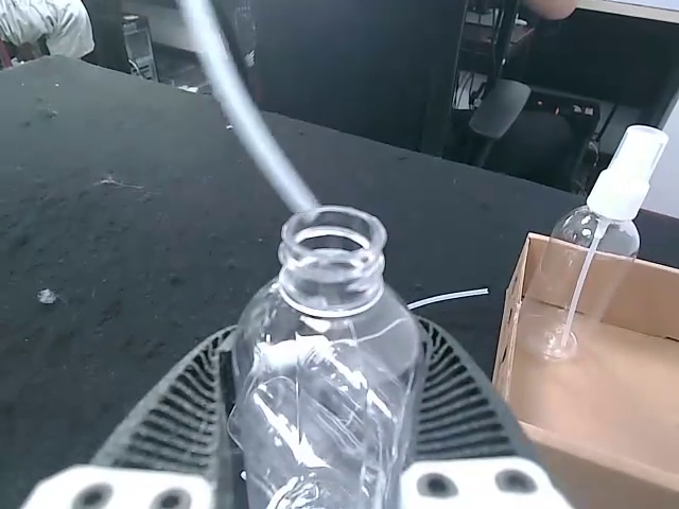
pixel x=624, y=203 compared to the loose thin tube near x=450, y=296, nearer: Pixel x=624, y=203.
depth of pixel x=173, y=378: 10.2 centimetres.
distance from camera to pixel x=625, y=354: 32.0 centimetres.
depth order pixel x=586, y=363 vs pixel x=517, y=242 - farther: Pixel x=517, y=242.
depth of pixel x=358, y=164: 48.4 centimetres.
depth reading for pixel x=412, y=200: 43.9 centimetres.
